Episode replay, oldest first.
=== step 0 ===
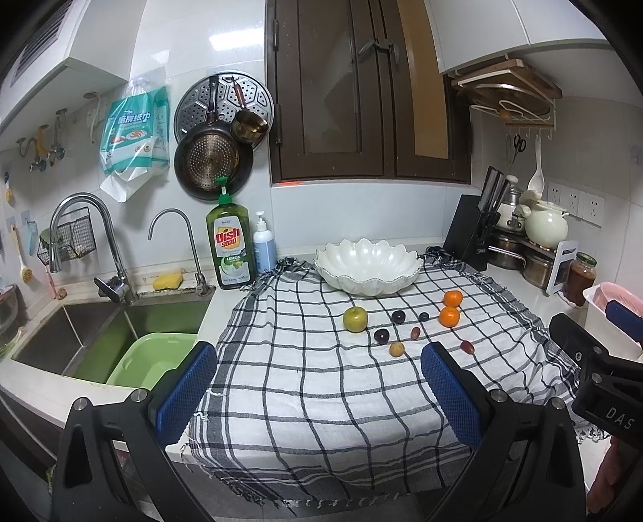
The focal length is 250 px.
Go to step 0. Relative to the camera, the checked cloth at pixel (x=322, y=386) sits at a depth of 34 cm.
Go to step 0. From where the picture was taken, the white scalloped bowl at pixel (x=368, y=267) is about 71 cm away.
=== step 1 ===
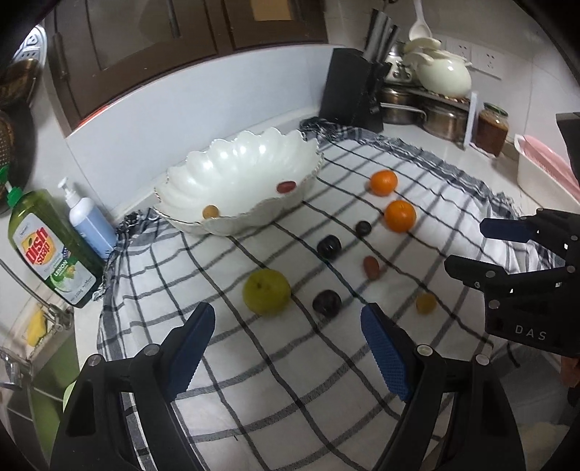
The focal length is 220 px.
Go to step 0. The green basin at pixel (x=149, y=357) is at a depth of 61 cm.
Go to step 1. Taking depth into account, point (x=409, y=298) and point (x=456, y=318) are 6 cm apart.
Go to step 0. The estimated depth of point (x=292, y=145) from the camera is 68 cm.
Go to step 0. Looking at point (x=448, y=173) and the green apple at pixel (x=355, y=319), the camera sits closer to the green apple at pixel (x=355, y=319).
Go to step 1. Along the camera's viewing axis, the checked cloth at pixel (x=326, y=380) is 17 cm out.
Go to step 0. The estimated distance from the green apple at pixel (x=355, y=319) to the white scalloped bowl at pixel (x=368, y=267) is 30 cm.
